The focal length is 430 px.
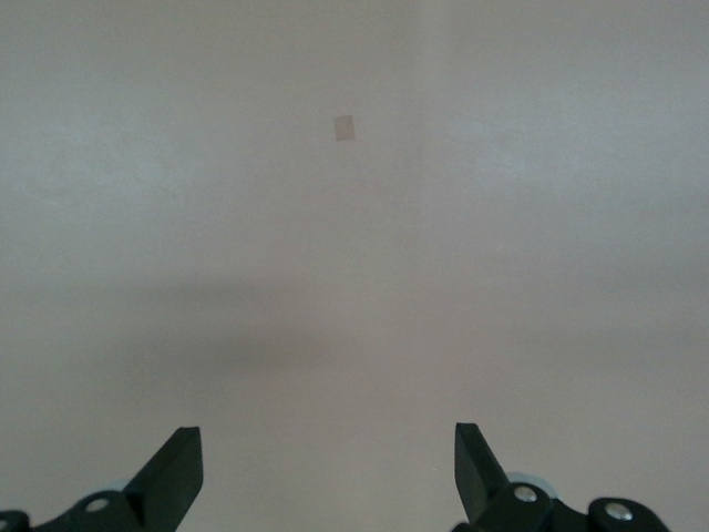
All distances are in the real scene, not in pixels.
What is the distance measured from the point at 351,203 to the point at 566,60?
309mm

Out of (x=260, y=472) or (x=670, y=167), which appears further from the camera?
(x=260, y=472)

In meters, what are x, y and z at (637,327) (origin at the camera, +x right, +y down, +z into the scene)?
(0.362, 0.073, 0.551)

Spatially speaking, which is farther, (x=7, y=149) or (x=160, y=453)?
(x=7, y=149)

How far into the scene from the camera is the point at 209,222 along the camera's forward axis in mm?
550

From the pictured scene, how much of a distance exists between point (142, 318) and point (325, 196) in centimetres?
29.3

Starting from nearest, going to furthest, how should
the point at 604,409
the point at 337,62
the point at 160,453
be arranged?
the point at 160,453, the point at 337,62, the point at 604,409

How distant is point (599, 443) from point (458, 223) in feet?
1.167

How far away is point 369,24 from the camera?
0.511 metres

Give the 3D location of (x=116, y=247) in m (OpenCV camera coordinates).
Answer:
(-0.315, -0.030, 0.557)

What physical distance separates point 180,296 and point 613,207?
56.5 centimetres

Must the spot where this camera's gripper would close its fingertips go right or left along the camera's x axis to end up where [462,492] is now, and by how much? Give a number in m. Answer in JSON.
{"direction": "right", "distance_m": 0.044}

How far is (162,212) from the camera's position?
55.0cm

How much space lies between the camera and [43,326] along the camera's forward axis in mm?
573

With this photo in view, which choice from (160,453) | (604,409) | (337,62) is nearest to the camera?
(160,453)

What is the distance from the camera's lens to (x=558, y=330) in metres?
0.555

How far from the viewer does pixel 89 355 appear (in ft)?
1.895

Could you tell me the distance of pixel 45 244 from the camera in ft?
1.832

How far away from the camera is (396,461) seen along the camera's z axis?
58.5 centimetres

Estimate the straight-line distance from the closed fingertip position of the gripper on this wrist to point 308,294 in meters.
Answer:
0.400

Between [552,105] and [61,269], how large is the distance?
0.660m

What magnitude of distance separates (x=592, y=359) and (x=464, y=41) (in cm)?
43.2

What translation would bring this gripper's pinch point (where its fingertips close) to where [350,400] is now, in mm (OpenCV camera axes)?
(1, 112, 412)

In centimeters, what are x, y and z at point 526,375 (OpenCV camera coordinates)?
(22.3, 13.8, 56.4)

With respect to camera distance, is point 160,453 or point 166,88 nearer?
point 160,453

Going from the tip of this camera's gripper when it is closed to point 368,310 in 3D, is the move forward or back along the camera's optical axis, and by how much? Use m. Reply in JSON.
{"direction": "forward", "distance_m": 0.396}

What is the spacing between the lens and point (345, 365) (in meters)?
0.571
